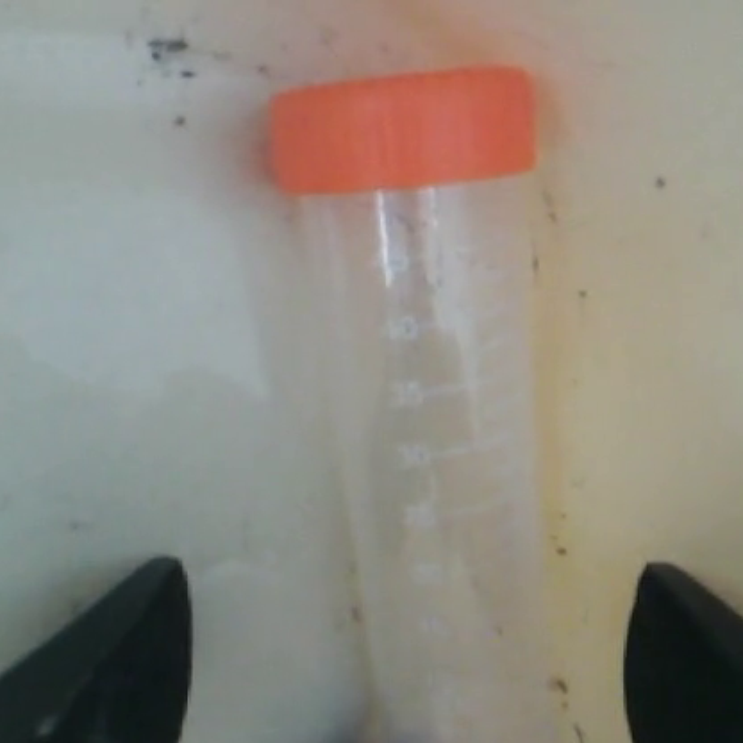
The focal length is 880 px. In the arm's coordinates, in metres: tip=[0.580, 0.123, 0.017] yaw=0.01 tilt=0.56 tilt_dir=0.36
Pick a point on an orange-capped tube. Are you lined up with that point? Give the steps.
Orange-capped tube: at (408, 170)
Going straight down, the gripper lands at: (367, 587)
Error right in the picture ~ -0.006 m (measured in the arm's xy plane; from this camera angle, the point appears right of the landing spot)
Error up in the picture ~ 0.060 m
Picture right, in the arm's axes = (cos(yaw), sin(yaw)) = (cos(0.01), sin(0.01)) = (1.000, 0.010)
Picture up, in the arm's axes = (-sin(yaw), cos(yaw)) = (-0.010, 1.000)
Move = error right * picture right + error up * picture up = -0.006 * (1.000, 0.010) + 0.060 * (-0.010, 1.000) = (-0.007, 0.060) m
Target = tip + move = (0.580, 0.123) + (-0.007, 0.060) = (0.573, 0.183) m
Length of the move = sqrt((-0.007)**2 + 0.060**2) = 0.060 m
Lined up (within 0.02 m)? 0.060 >= 0.02, so no
